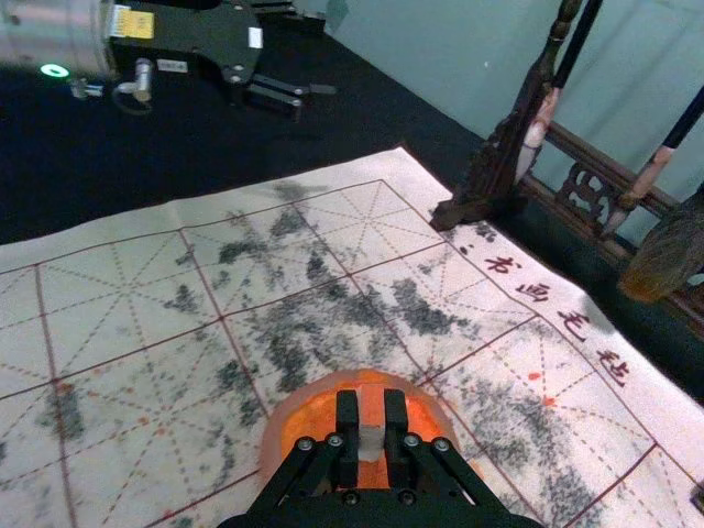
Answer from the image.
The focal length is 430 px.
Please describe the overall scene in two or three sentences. A white calligraphy mat with a red grid and dark ink stains lies on a black surface, with a round orange object beneath the black gripper in the foreground. A carved wooden stand with hanging brushes is on the right. Part of another robotic arm is visible at the upper left, in front of a pale bluish-green wall.
Not the pixel distance, the real one: how far is the dish @ [288, 422] from pixel [287, 183]? About 23.8 centimeters.
Calculate the distance from the point @ [371, 427] to pixel [601, 33]. About 39.6 centimeters.
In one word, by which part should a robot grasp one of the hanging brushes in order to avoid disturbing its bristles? Handle
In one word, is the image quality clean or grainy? Grainy
